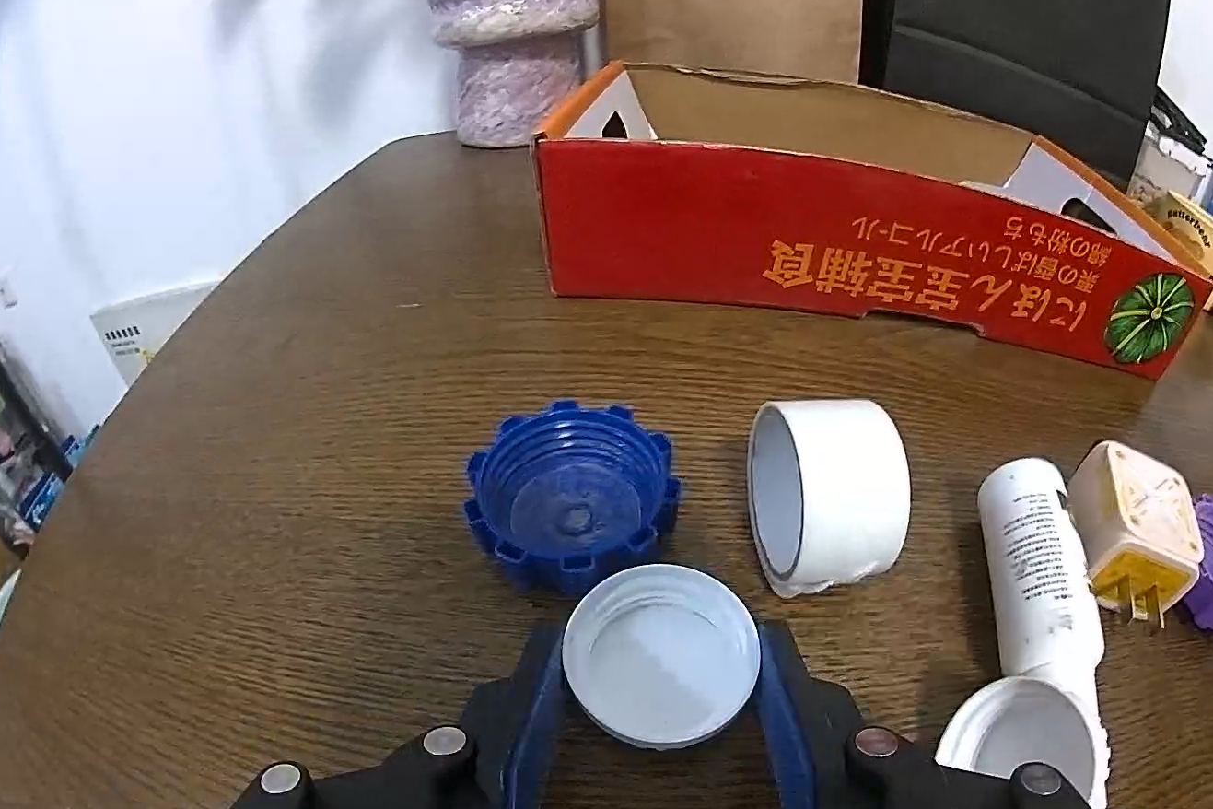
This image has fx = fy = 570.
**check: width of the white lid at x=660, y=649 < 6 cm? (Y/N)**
Y.

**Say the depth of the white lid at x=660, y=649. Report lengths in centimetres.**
11.4 cm.

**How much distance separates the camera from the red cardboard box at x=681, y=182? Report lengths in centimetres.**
17.9 cm.

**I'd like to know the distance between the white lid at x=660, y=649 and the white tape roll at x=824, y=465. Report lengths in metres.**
0.050 m.

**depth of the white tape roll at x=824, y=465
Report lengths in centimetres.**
11.2 cm.

